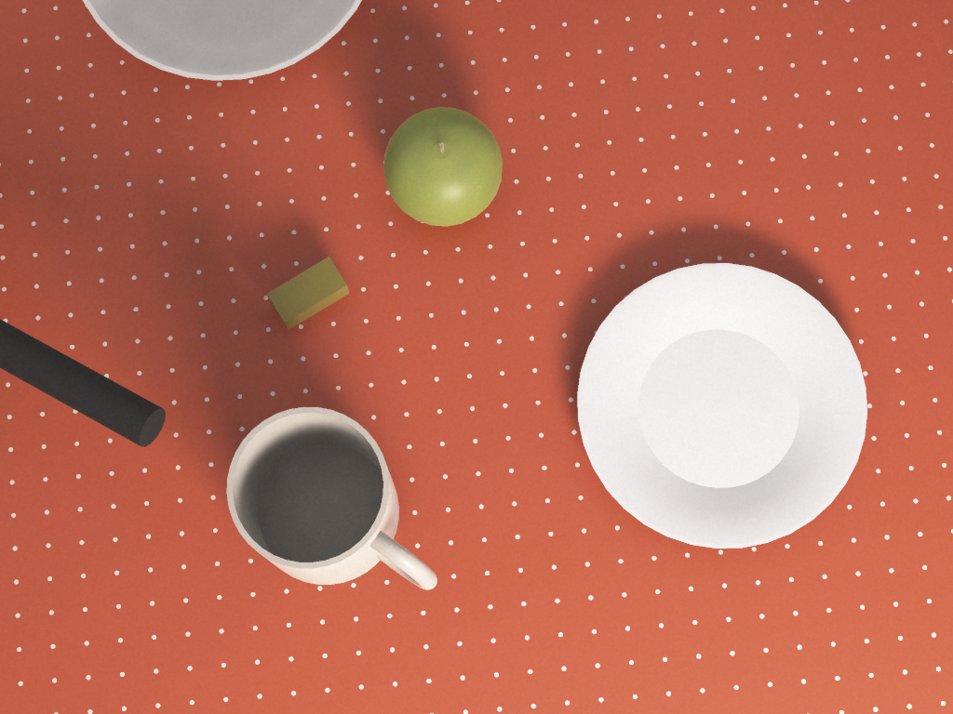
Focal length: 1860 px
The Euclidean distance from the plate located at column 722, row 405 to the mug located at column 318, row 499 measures 23.3 centimeters.
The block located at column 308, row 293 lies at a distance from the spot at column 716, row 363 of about 23.3 centimeters.
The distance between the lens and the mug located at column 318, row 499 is 103.8 centimeters.
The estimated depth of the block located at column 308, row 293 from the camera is 104.4 centimeters.
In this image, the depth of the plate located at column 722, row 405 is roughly 104.8 centimeters.
